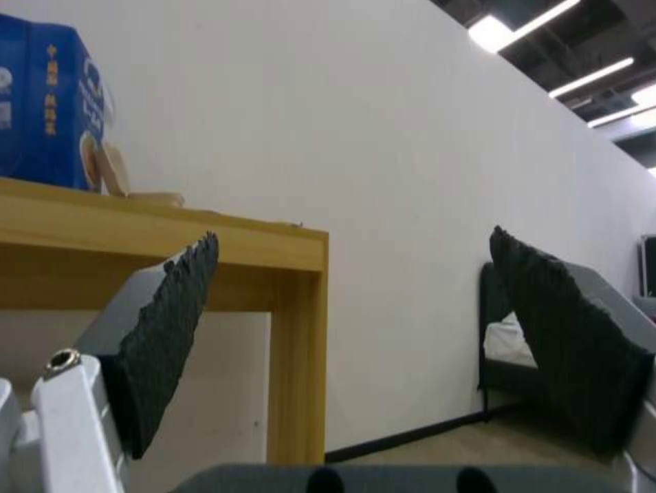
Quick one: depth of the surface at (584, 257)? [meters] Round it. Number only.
3.2

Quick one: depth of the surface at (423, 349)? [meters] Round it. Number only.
1.9

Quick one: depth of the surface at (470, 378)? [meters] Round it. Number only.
2.2

